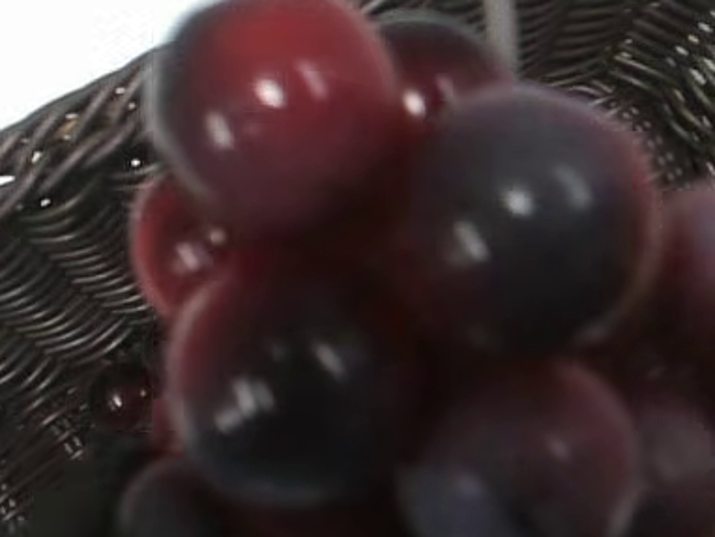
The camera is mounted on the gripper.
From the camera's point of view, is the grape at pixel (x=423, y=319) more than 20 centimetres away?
no
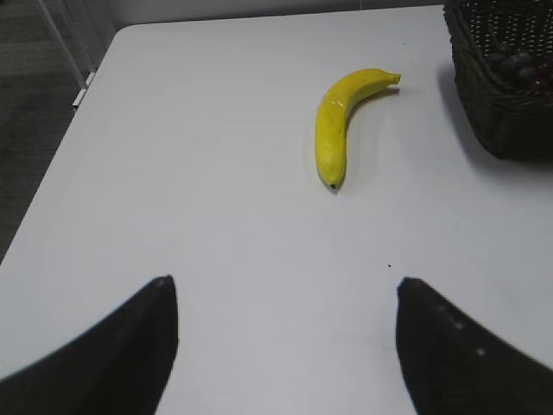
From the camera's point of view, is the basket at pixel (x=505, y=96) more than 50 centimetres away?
no
